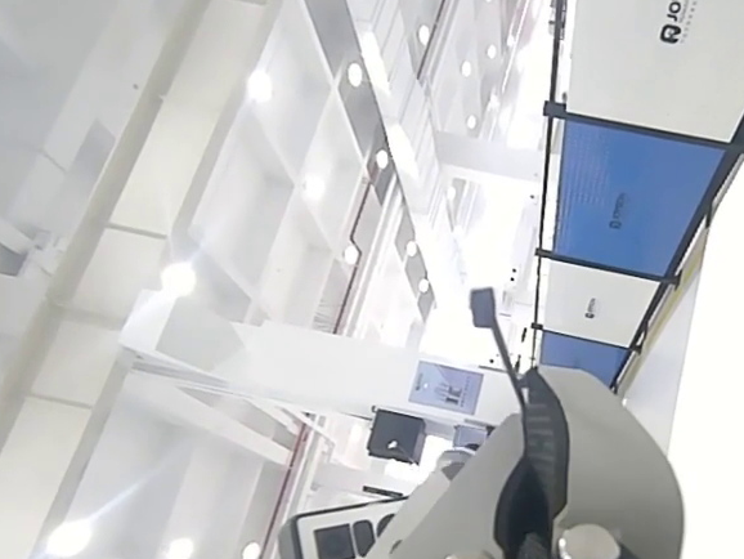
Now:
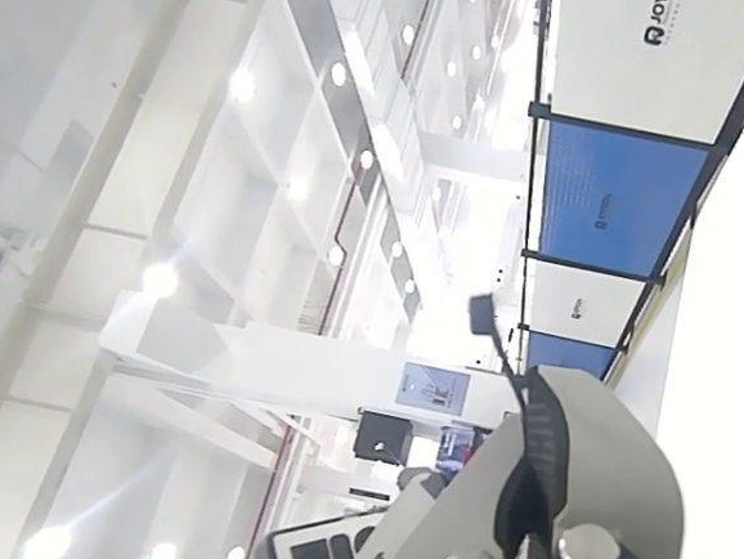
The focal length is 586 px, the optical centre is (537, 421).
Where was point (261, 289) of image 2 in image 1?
[278, 287]
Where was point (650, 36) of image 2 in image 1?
[666, 34]
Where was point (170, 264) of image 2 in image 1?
[189, 263]
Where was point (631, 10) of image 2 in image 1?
[647, 9]
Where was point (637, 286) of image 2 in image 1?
[652, 285]
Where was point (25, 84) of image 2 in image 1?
[49, 86]
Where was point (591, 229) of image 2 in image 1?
[605, 229]
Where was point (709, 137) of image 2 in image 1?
[726, 135]
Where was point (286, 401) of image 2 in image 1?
[301, 399]
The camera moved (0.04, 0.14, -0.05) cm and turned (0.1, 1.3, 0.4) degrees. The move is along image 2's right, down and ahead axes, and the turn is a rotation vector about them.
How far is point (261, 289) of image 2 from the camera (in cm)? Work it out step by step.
Match in image 1: (278, 287)
Lens distortion: small
Without the rotation = (278, 287) rotated by (-0.1, -1.3, -0.4) degrees = (261, 289)
Shift in x = 261 - 261 = 0 px, too small to triangulate
Depth by eye ~ 672.4 cm
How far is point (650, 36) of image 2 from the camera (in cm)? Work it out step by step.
Match in image 1: (666, 34)
Lens distortion: small
Without the rotation = (666, 34) rotated by (-0.1, -1.3, -0.4) degrees = (649, 36)
Shift in x = 649 - 650 = -1 px, too small to triangulate
Depth by eye ~ 233.6 cm
